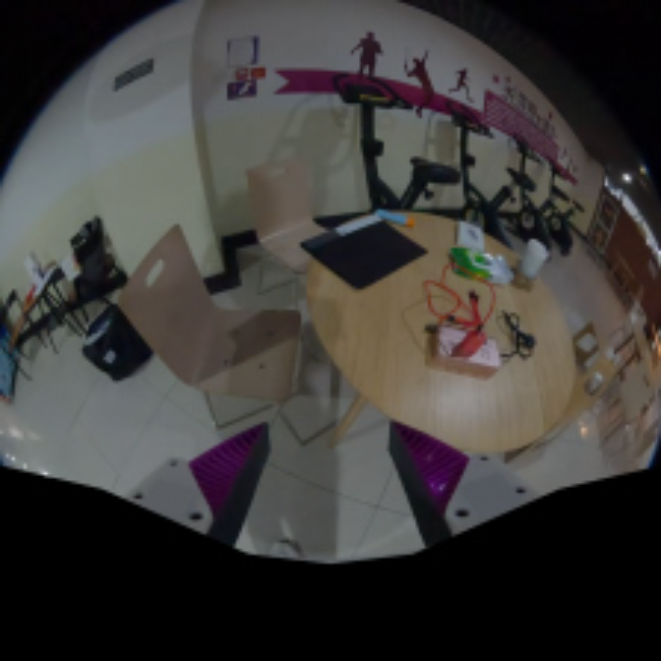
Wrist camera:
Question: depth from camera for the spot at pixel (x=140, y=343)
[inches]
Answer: Maybe 46.0 in.

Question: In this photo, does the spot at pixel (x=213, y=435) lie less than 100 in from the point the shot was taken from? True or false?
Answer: true

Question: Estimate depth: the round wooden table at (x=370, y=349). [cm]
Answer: Depth: 51.8 cm.

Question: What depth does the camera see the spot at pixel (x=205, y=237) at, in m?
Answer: Depth: 1.347 m.

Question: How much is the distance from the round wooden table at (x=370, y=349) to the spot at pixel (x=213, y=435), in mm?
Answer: Straight line: 959 mm.

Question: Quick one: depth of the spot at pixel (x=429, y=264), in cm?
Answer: I'd say 71.5 cm.

